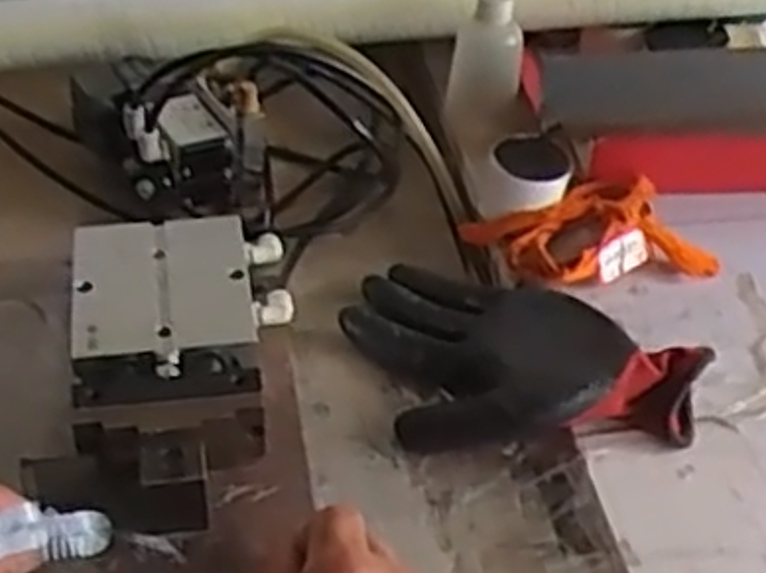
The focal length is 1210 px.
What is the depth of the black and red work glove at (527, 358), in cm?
65.6
